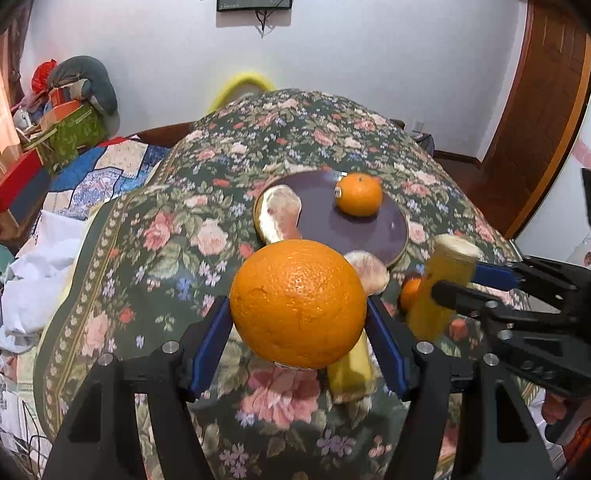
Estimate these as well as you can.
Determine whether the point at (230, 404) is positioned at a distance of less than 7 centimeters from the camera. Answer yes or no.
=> no
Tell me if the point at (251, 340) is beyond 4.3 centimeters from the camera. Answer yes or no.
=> yes
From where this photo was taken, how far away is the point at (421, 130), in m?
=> 1.588 meters from the camera.
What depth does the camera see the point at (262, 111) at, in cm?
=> Its depth is about 55.4 centimeters.
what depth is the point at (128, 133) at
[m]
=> About 1.254 meters.
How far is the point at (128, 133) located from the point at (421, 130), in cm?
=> They're about 218.0 centimeters apart.
